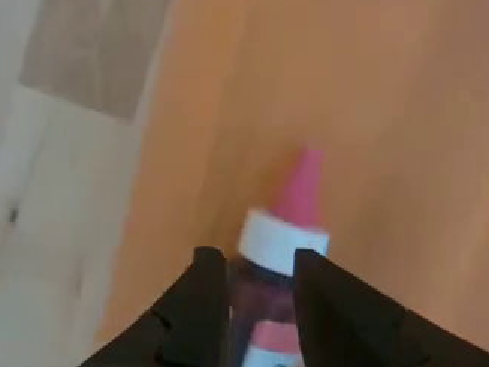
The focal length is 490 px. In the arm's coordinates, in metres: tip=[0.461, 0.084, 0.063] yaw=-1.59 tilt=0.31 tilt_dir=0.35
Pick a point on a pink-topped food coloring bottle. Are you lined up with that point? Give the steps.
Pink-topped food coloring bottle: at (280, 231)
Going straight down, the gripper lands at: (263, 235)
Offset right in the picture ≈ 0.005 m
Offset up in the picture ≈ 0.001 m
Picture right, in the arm's axes = (cos(yaw), sin(yaw)) = (cos(-1.59), sin(-1.59)) = (-0.019, -1.000)
Picture up, in the arm's axes = (-sin(yaw), cos(yaw)) = (1.000, -0.019)
Move = offset right × picture right + offset up × picture up = 0.005 × (-0.019, -1.000) + 0.001 × (1.000, -0.019) = (0.001, -0.005) m
New position = tip + move = (0.461, 0.084) + (0.001, -0.005) = (0.462, 0.079) m
Distance to move = √(0.001² + (-0.005)²) = 0.005 m
Lined up (within 0.02 m)? 0.005 < 0.02, so yes
